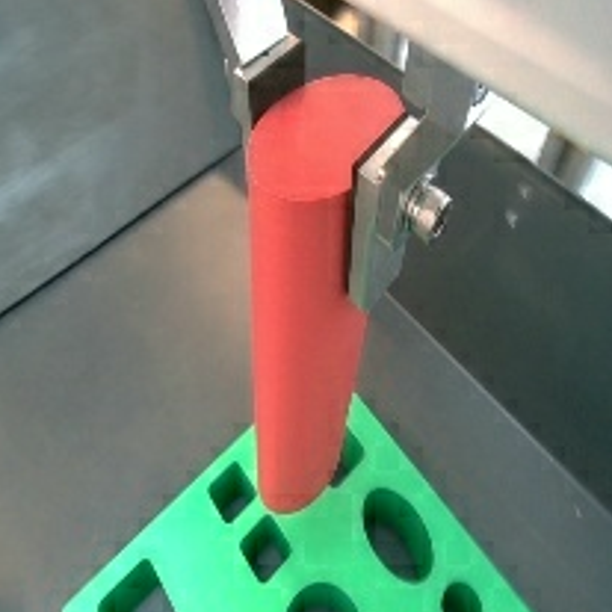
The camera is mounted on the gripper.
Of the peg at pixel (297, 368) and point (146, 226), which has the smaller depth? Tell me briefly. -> The peg at pixel (297, 368), I think.
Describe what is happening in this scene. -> A metal gripper is holding a smooth red cylinder upright by its top end. Below it is a green board with holes of several shapes, including square and round ones. The surrounding surfaces are mostly dark grey.
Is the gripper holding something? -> Yes, it is.
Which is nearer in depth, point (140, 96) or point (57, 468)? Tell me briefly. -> That would be point (57, 468).
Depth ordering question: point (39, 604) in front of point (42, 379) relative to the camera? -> Yes.
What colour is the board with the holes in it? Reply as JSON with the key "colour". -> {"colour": "green"}
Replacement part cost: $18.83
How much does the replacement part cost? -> The replacement part costs $18.83.
